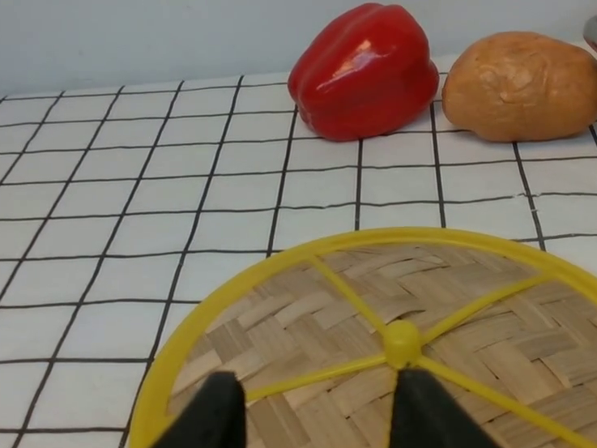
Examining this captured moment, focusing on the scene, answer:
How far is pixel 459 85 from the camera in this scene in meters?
0.438

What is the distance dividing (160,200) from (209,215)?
0.121 feet

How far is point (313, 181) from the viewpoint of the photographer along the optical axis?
44.1cm

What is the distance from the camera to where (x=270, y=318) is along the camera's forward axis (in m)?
0.326

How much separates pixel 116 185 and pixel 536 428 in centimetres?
29.7

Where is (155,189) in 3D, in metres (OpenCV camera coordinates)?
(-0.088, -0.021, 0.452)

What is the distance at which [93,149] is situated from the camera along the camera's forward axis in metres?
0.498

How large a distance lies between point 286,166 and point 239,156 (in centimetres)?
3.5

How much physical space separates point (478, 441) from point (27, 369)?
11.46 inches

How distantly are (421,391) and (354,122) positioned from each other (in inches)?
14.51

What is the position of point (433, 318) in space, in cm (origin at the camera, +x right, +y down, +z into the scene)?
(5.8, 4.1, 31.2)

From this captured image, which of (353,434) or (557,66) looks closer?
(353,434)

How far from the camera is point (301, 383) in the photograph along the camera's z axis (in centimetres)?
29.1

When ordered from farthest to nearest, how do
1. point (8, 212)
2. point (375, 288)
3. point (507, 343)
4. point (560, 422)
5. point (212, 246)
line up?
point (8, 212) > point (212, 246) > point (375, 288) > point (507, 343) > point (560, 422)

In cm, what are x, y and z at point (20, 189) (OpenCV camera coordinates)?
(-17.6, -2.2, 46.7)

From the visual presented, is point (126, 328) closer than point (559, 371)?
No

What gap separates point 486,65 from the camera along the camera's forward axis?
42.3 cm

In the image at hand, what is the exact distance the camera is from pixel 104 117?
21.13 inches

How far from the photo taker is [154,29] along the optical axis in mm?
553

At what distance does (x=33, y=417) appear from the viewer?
314 mm

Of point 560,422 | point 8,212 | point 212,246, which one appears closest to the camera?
point 560,422

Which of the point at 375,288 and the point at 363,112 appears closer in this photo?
the point at 375,288

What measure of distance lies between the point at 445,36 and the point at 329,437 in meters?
0.375
